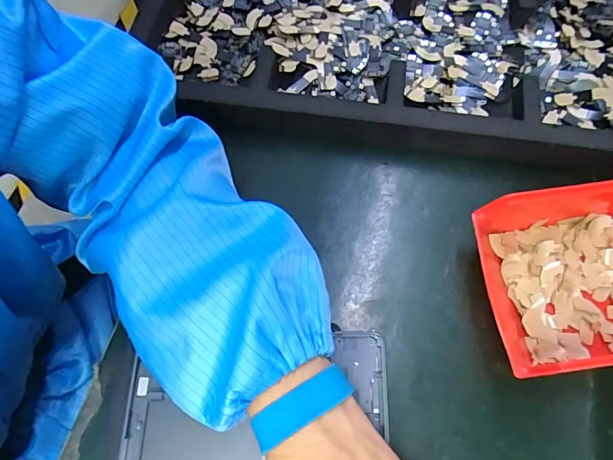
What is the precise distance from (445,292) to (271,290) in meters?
0.154

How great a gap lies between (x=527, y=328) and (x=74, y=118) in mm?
335

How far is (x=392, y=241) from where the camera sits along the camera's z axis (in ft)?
1.099

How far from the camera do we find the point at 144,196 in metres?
0.279

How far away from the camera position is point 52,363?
0.417 m

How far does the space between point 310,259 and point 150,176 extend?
0.119 meters

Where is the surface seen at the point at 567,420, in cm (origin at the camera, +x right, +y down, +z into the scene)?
(18.7, 13.6, 28.0)

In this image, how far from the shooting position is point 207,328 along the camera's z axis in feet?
0.782

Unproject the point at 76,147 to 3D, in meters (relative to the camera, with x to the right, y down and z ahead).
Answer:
(-0.141, -0.051, 0.270)

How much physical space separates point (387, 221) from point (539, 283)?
0.127m

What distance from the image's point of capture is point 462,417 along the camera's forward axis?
0.284m

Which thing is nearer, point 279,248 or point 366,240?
point 279,248

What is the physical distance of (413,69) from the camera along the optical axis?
377mm

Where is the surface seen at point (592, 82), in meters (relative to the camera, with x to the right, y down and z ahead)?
(0.254, -0.131, 0.347)

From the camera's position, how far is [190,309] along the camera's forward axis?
242 mm

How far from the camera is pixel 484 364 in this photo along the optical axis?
0.295 metres

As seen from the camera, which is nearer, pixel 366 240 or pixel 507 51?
pixel 366 240

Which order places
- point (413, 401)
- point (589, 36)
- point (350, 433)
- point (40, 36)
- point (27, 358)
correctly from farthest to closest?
point (589, 36) > point (27, 358) > point (413, 401) > point (40, 36) > point (350, 433)

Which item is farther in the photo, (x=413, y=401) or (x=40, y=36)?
(x=413, y=401)

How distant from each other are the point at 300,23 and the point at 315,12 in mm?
22

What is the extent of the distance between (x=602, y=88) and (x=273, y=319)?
348 mm

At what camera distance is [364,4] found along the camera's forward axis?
407 mm

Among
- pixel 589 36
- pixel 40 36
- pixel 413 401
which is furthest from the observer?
pixel 589 36
